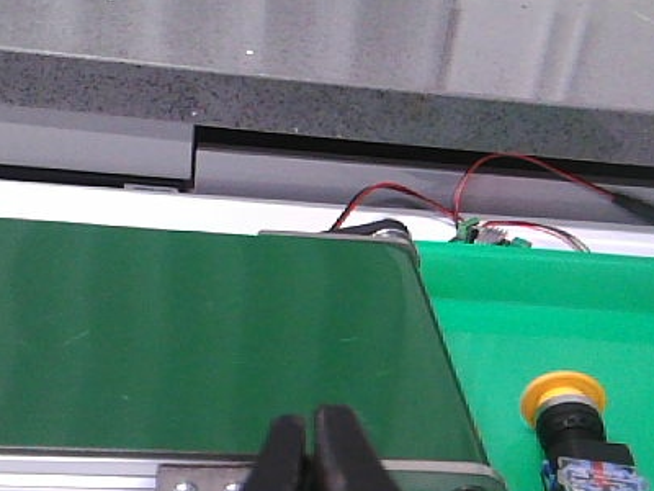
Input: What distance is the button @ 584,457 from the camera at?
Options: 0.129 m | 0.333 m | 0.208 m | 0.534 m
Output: 0.333 m
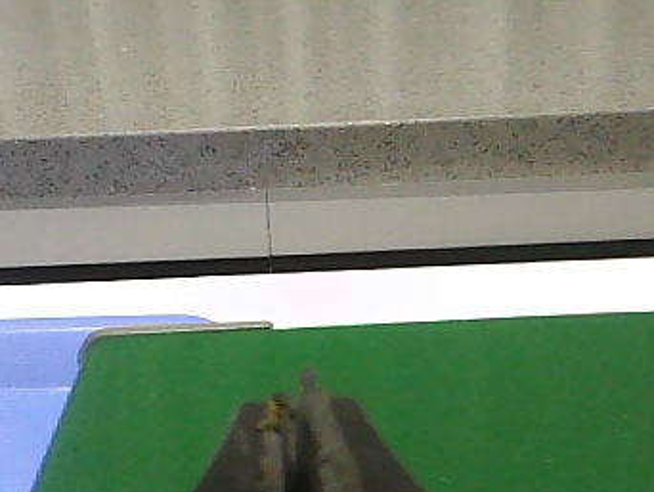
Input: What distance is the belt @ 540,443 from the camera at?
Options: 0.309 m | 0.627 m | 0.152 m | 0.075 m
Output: 0.309 m
